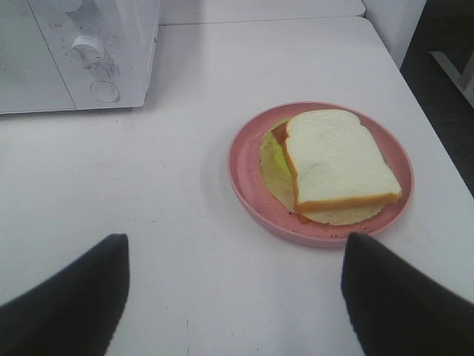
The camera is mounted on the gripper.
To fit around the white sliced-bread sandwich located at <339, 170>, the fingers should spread 10 cm.
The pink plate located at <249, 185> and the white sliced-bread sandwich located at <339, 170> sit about 11 cm from each other.
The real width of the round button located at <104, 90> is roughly 4 cm.
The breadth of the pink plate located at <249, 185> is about 21 cm.
